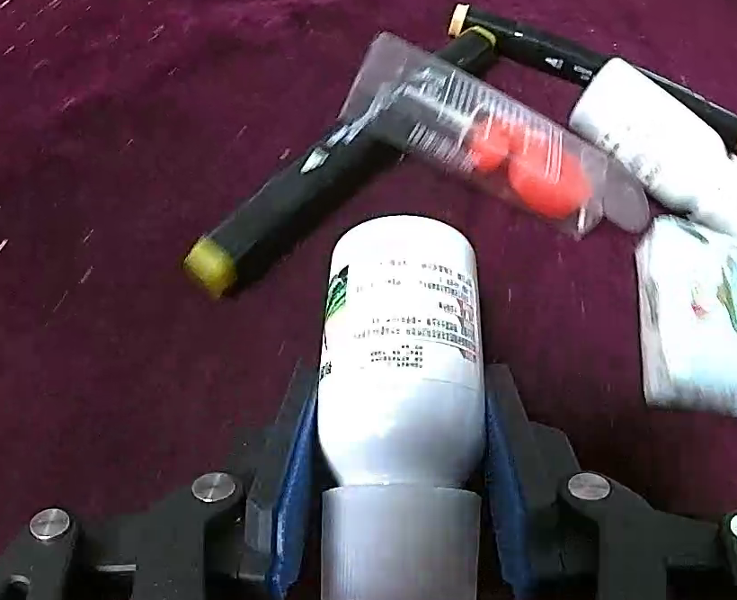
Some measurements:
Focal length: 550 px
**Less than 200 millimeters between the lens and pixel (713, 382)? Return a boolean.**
True

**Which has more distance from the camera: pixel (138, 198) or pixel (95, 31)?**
Pixel (95, 31).

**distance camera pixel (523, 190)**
162 millimeters.

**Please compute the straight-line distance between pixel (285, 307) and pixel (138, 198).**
59 millimeters.

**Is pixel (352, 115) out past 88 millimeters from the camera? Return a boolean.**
True

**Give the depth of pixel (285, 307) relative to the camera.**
147 millimeters.

